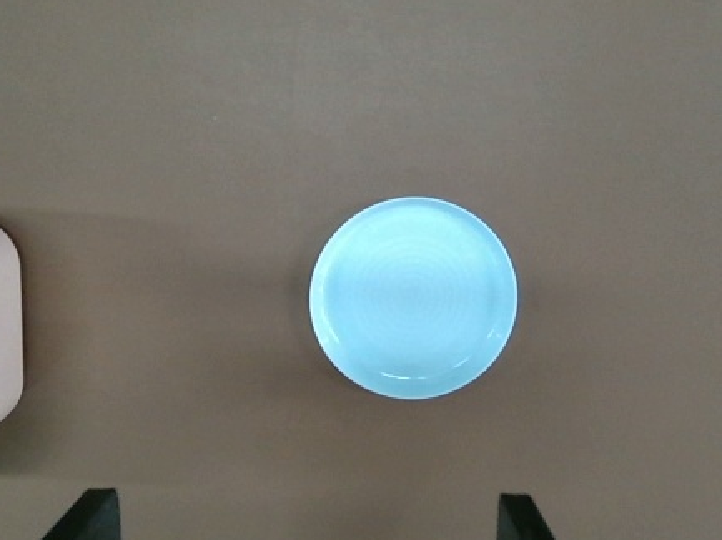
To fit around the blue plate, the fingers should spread 18.5 centimetres.
